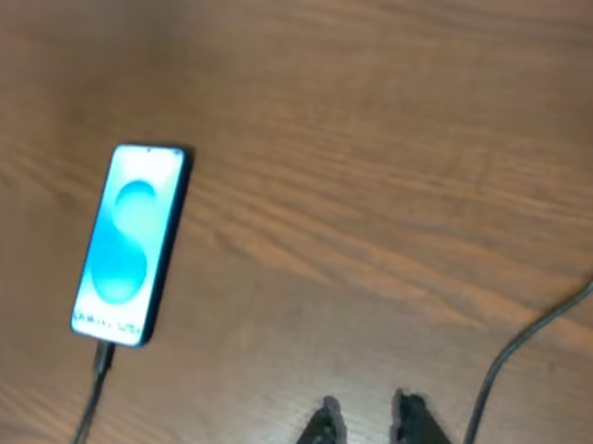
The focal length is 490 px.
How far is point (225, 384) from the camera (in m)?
0.347
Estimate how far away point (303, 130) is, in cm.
36.3
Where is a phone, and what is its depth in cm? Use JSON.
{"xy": [149, 172], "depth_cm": 38.6}
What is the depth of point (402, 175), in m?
0.335
